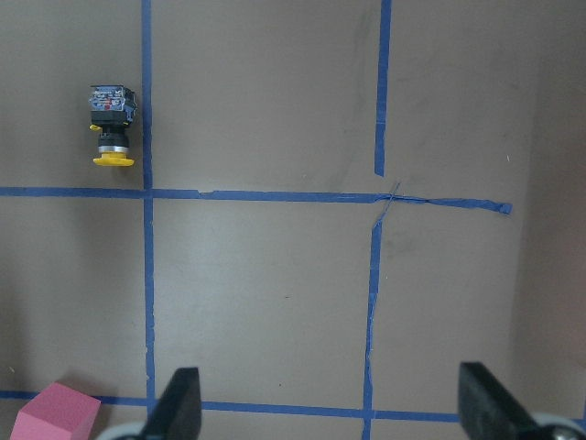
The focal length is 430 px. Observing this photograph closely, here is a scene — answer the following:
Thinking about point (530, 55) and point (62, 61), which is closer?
point (530, 55)

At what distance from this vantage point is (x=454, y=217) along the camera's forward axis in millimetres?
434

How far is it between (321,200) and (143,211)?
19.0cm

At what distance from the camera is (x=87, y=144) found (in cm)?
44.9

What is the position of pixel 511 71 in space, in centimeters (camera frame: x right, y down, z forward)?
(21.2, -14.7, 41.4)

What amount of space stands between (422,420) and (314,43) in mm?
412

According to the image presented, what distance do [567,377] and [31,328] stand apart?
23.10 inches

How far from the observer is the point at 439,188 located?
431 millimetres

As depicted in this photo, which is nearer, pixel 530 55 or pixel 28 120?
pixel 530 55

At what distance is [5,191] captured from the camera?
0.46 meters

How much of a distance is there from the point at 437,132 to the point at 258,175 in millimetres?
185

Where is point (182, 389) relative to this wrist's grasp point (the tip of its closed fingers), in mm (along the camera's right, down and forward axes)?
(-46, -7, -32)

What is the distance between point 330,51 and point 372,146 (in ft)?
0.33

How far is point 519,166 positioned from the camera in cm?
42.4

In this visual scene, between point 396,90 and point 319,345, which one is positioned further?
point 319,345

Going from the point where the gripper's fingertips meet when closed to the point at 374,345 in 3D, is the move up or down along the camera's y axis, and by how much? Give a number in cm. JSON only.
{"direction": "down", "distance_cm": 7.4}

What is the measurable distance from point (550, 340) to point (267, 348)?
0.978 feet

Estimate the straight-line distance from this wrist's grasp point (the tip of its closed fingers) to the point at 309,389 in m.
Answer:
0.33

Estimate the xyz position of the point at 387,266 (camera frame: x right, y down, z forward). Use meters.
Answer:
(0.098, 0.047, 0.444)

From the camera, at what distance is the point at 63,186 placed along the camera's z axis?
0.46 metres

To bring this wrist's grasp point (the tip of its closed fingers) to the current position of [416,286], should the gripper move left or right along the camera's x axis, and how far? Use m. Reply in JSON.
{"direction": "right", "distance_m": 0.115}

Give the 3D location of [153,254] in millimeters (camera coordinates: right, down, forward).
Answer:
(-152, 35, 458)

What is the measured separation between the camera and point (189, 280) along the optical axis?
1.504 feet

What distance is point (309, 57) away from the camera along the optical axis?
0.42 m

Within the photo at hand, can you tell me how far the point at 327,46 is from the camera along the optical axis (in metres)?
0.42
